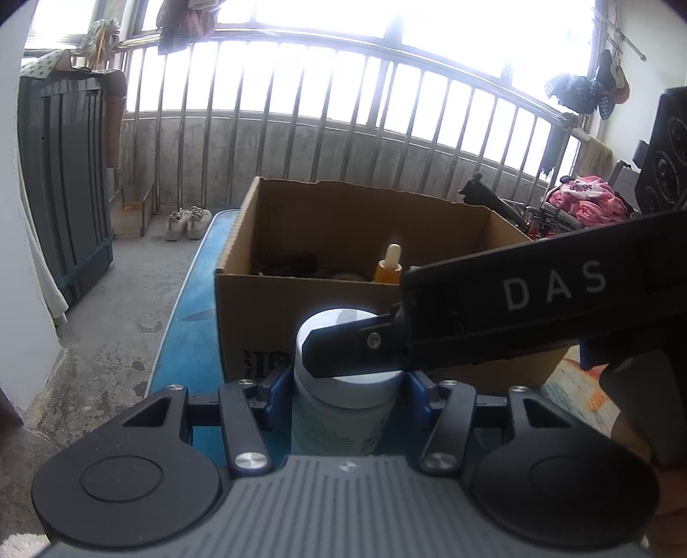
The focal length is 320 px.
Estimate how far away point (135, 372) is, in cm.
76.8
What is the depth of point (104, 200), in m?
0.983
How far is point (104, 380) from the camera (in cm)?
71.2
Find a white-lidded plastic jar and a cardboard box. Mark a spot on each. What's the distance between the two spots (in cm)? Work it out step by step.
White-lidded plastic jar: pixel (342, 413), depth ≈ 11.2 cm
Cardboard box: pixel (342, 223), depth ≈ 39.4 cm
Difference across the image ≈ 12.8 cm
Depth difference = 39.4 - 11.2 = 28.2 cm
Straight-line distance = √(difference across the image² + depth difference²) = √(12.8² + 28.2²) = 31.0 cm
